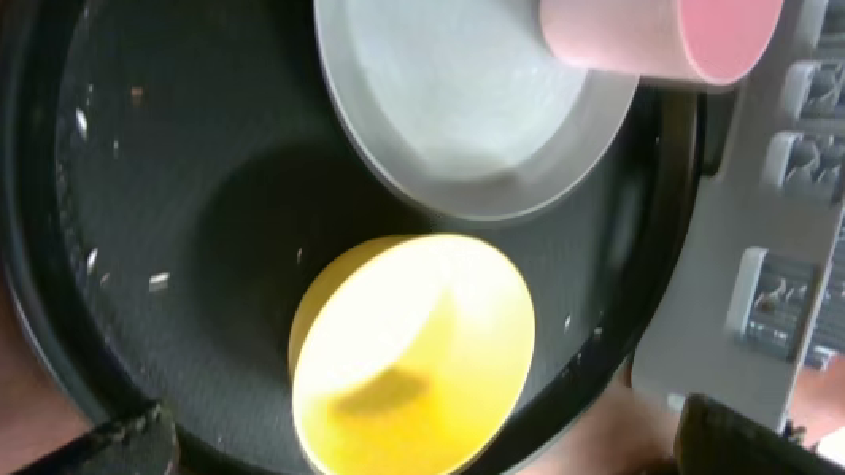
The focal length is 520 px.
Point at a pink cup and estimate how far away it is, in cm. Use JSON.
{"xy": [648, 16], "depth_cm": 20.1}
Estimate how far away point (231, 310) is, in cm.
22.1
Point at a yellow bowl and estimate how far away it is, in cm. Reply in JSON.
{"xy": [413, 328], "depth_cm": 27.0}
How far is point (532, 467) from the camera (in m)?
0.360
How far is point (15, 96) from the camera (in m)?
0.158
